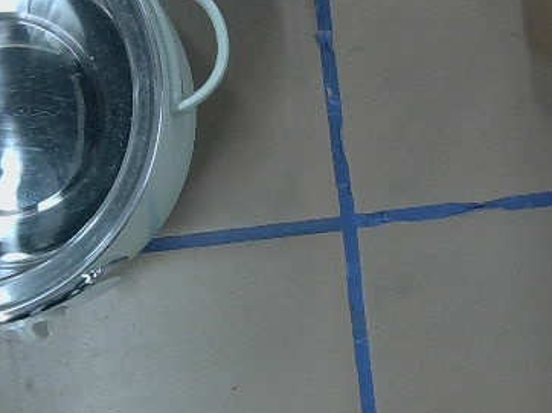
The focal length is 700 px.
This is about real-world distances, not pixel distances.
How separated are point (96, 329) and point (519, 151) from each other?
32.4cm

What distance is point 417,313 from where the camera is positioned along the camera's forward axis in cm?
50.2

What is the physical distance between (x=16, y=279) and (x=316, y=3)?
273mm

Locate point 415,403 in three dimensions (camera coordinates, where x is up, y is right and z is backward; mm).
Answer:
(-139, 99, -504)

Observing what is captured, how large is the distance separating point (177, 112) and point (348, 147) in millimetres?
154

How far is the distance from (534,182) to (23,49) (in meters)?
0.36

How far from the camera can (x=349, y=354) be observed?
19.83 inches

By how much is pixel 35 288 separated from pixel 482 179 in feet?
1.00

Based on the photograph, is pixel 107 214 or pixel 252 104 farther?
pixel 252 104

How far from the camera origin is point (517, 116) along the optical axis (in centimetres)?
49.5

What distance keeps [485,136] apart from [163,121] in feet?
0.78

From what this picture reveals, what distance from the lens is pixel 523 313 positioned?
501mm

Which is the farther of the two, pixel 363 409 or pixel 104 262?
pixel 363 409

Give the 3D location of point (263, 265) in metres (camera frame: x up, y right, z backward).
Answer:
(-0.042, -0.009, -0.502)

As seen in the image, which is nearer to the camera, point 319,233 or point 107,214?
point 107,214

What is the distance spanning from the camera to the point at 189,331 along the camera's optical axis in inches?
19.85

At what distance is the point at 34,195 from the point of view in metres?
0.47

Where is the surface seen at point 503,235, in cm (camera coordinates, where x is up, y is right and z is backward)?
(-2.0, 15.8, -49.9)

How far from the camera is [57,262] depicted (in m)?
0.38

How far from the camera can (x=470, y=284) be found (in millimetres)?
500

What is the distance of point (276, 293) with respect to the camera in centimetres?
50.2
